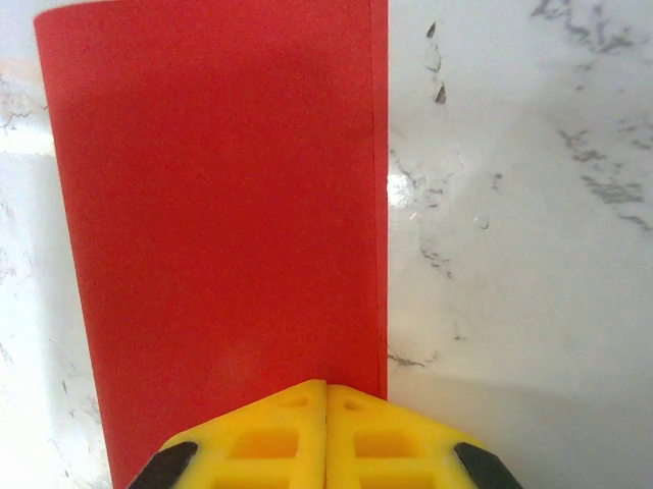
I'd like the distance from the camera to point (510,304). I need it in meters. 0.064 meters
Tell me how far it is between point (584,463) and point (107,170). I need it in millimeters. 130 millimeters
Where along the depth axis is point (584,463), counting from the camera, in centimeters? 6.1 centimeters
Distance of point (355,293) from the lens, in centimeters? 8.1 centimeters
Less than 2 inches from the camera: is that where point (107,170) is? No
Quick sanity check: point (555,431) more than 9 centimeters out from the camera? No
